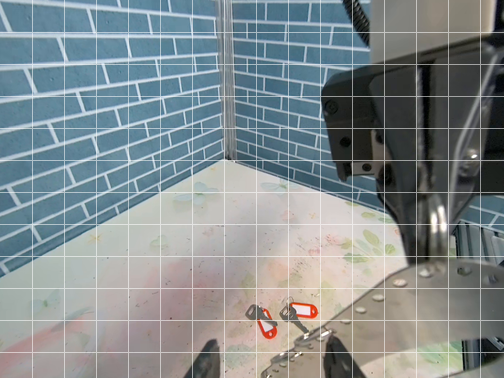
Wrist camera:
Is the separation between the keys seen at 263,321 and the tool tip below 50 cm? yes
